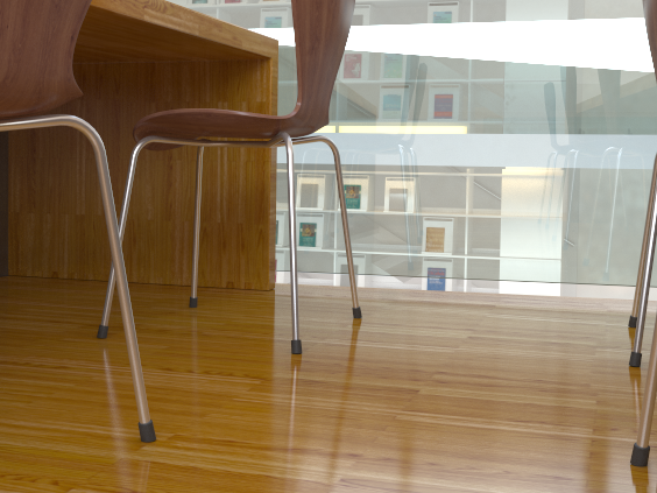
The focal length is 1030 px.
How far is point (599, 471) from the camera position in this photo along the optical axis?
111cm

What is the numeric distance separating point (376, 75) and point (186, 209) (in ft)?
1.87

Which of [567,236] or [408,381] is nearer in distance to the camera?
[408,381]

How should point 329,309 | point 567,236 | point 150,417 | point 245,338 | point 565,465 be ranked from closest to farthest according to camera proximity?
point 565,465, point 150,417, point 245,338, point 329,309, point 567,236

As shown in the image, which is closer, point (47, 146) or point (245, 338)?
point (245, 338)

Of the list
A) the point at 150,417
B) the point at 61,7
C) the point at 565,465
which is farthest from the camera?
the point at 150,417

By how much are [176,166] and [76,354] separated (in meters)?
0.95

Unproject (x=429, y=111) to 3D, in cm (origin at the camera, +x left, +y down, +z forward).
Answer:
(-24, -33, 251)

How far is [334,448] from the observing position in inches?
45.9

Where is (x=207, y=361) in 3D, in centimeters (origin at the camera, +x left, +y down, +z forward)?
(19, 18, 163)

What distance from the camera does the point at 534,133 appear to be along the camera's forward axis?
8.09 feet

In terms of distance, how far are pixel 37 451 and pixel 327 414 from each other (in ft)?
1.22

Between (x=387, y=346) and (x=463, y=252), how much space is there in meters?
0.78

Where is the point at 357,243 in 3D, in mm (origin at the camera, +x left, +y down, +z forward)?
(-70, -9, 2569)

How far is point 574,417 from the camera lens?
1336 mm

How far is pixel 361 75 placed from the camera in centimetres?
253

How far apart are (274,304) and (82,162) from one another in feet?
2.29

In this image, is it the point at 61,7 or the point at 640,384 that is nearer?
the point at 61,7

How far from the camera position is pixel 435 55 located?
2.50 metres

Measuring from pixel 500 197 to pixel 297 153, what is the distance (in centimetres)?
51

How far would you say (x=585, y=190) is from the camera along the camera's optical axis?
2455 mm

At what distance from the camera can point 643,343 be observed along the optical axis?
6.20ft

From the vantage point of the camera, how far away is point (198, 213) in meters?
2.14
